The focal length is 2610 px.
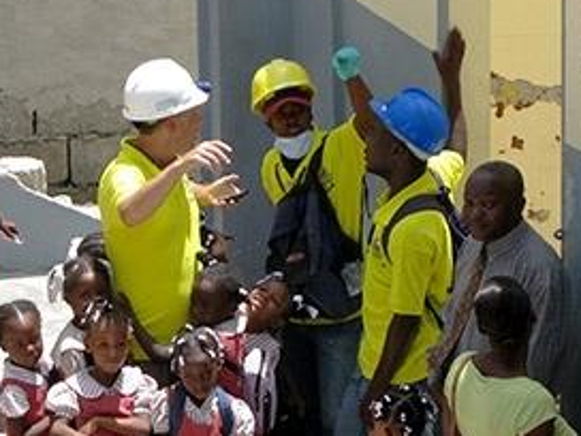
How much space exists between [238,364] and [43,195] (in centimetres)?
442

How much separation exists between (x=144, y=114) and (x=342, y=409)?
114 centimetres

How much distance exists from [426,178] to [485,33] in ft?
4.43

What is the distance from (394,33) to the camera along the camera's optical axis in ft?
29.2

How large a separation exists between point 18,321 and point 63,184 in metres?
6.71

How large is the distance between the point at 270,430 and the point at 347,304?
45 cm

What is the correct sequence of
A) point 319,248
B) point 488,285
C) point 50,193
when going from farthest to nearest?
point 50,193 > point 319,248 > point 488,285

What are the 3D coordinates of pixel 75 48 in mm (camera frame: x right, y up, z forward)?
(-1142, 904, 13846)

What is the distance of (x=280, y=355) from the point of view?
25.6 ft

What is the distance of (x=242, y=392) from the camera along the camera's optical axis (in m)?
7.31

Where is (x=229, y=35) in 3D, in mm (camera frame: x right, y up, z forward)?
(-235, 704, 10055)

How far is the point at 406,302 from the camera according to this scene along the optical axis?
708 centimetres

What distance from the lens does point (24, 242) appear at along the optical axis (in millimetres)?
11378

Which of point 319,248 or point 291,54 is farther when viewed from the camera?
point 291,54

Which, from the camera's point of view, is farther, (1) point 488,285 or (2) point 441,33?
(2) point 441,33

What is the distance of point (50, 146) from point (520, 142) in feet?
16.9

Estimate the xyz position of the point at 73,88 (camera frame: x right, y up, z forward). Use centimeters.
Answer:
(-115, 69, 1387)

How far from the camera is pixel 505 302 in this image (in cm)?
631

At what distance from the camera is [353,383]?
7.67 m

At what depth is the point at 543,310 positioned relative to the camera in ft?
22.0

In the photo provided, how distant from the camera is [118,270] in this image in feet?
23.7

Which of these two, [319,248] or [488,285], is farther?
[319,248]

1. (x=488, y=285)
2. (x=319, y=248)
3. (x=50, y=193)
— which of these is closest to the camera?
(x=488, y=285)
